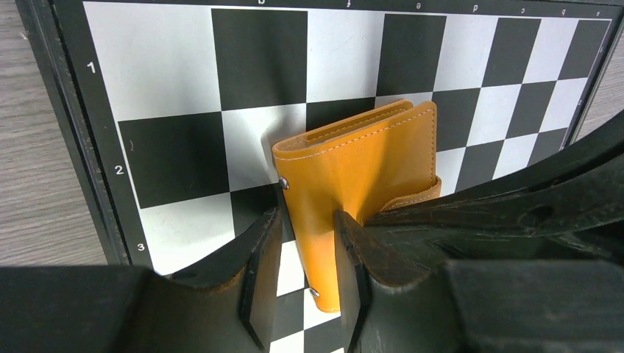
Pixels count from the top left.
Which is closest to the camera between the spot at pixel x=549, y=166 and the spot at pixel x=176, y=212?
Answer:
The spot at pixel x=549, y=166
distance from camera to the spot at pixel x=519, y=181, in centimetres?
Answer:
About 11.0 centimeters
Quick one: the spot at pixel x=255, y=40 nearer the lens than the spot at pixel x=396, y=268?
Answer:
No
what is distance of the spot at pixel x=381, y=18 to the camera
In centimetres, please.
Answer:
About 13.3 centimeters
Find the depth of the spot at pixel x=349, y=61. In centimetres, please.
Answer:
About 13.5 centimeters
